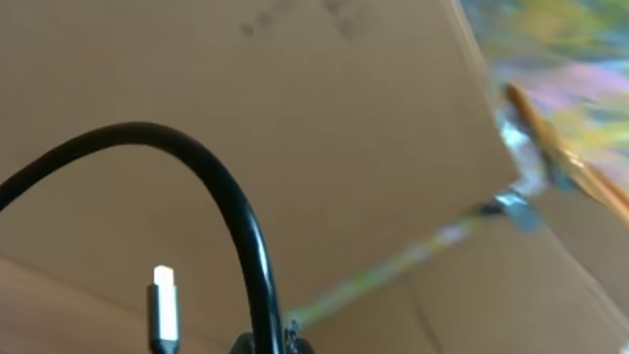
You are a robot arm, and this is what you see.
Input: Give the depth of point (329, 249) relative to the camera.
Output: It's roughly 102.0 cm from the lens.
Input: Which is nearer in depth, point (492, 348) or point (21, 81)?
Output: I'd say point (21, 81).
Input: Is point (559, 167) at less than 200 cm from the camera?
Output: yep
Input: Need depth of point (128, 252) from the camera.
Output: 84.2 cm or so.
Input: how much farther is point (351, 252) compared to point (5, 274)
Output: Looks like 31.6 cm.
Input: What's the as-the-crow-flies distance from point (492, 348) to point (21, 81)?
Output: Best guess: 88.5 cm.
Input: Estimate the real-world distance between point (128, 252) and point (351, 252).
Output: Close to 44.3 cm.
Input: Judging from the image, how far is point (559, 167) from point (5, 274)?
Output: About 101.0 cm.
